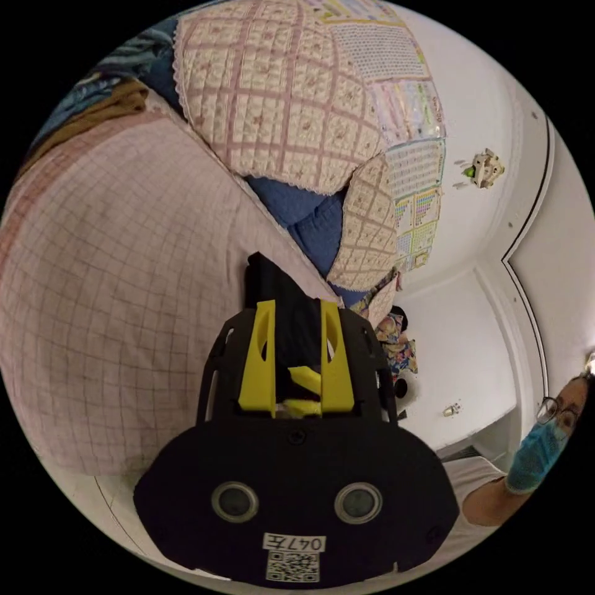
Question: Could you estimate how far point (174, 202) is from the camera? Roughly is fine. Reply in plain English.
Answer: The z-distance from the camera to point (174, 202) is 26 cm.

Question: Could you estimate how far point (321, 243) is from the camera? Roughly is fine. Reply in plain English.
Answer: The z-distance from the camera to point (321, 243) is 103 cm.

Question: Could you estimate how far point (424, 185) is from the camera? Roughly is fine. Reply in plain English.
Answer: The z-distance from the camera to point (424, 185) is 126 cm.

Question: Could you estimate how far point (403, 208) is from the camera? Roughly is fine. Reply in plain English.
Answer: The z-distance from the camera to point (403, 208) is 152 cm.

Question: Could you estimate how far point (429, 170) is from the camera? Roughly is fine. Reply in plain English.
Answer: The z-distance from the camera to point (429, 170) is 111 cm.

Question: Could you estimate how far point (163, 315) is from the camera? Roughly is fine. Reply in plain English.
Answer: The z-distance from the camera to point (163, 315) is 20 cm.

